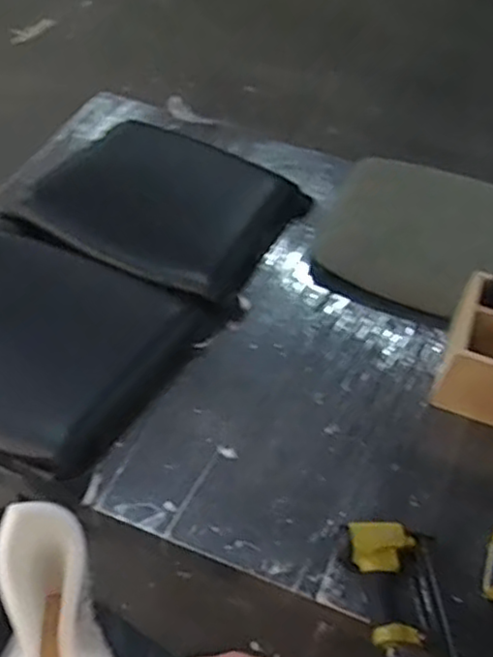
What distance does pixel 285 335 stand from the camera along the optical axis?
4.343 ft

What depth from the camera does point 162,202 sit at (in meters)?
1.701

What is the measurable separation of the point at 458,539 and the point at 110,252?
0.836 m

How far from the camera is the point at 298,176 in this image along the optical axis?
1681mm

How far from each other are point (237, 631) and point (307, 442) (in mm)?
790

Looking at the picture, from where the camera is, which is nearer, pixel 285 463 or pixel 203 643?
pixel 285 463

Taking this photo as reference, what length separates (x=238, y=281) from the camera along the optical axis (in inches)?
52.50

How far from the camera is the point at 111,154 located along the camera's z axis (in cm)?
169.8

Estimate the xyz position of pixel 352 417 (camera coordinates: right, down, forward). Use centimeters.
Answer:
(17.8, 15.1, 119.5)

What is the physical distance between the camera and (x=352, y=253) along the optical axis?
1.417 meters

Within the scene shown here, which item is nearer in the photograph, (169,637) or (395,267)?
(395,267)

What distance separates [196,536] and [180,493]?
0.256 ft

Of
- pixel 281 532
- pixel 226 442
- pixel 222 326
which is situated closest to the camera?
pixel 281 532

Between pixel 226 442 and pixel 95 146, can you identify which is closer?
pixel 226 442

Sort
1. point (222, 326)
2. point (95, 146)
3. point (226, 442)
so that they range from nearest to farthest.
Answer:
point (226, 442) → point (222, 326) → point (95, 146)

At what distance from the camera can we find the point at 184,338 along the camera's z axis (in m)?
1.307

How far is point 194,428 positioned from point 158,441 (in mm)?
66

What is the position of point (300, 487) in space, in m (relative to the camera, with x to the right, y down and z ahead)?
(0.085, 0.249, 1.097)

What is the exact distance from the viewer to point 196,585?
5.624ft

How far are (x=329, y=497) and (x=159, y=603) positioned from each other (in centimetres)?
86.8

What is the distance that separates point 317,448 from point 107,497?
0.351 m

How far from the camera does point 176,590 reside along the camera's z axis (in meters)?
1.733

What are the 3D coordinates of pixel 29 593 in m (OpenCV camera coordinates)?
(-0.149, 0.182, 0.469)
